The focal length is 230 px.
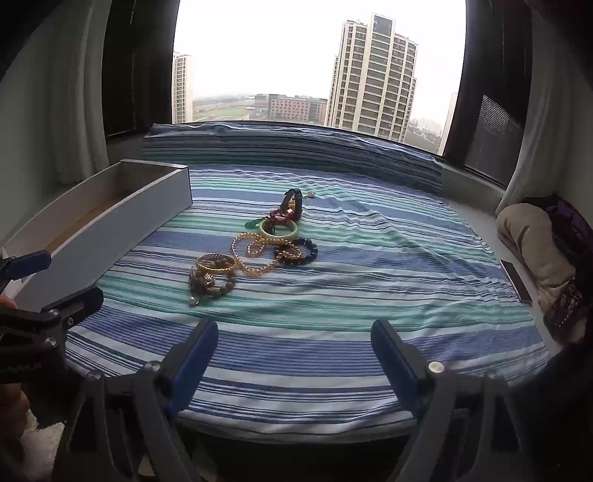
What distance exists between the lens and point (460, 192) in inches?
30.53

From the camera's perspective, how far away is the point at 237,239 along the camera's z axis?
1.396 ft

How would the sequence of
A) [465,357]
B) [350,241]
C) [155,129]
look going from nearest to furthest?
[465,357] → [350,241] → [155,129]

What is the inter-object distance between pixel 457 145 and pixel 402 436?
1.134 m

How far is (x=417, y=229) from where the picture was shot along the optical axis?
0.528 m

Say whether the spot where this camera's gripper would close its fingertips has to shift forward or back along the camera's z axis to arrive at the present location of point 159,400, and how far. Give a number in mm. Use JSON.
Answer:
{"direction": "back", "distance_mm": 76}

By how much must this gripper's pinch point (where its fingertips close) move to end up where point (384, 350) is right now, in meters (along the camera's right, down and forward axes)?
(0.040, 0.005, -0.040)

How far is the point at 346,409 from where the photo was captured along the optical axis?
0.212 metres

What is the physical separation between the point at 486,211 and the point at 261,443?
4.020 ft

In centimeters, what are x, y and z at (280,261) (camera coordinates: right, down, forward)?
(-2.2, 1.0, 39.2)

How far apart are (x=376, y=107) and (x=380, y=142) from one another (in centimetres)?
18.0

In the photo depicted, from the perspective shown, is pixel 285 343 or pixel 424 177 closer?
pixel 285 343

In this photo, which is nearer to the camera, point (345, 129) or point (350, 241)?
point (350, 241)

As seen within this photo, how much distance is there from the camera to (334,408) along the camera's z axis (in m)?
0.213

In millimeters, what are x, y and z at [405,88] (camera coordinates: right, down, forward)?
(481, -717, 689)

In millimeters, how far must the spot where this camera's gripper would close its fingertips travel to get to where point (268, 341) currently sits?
168

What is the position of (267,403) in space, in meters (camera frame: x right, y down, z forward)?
(-0.028, 0.164, 0.214)

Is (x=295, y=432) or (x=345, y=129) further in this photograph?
(x=345, y=129)

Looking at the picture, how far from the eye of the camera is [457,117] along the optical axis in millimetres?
691

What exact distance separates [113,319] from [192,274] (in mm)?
151

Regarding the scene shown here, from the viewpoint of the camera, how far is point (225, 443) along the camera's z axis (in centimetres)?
18.7

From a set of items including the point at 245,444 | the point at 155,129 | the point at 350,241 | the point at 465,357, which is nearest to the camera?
the point at 245,444

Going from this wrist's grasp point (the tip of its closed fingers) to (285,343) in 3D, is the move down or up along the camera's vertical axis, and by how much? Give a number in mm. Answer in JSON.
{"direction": "down", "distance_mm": 76}

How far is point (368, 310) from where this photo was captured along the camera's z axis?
32.8 cm

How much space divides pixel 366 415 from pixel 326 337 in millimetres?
120

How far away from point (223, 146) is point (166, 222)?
16.45 inches

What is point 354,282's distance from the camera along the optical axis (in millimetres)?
369
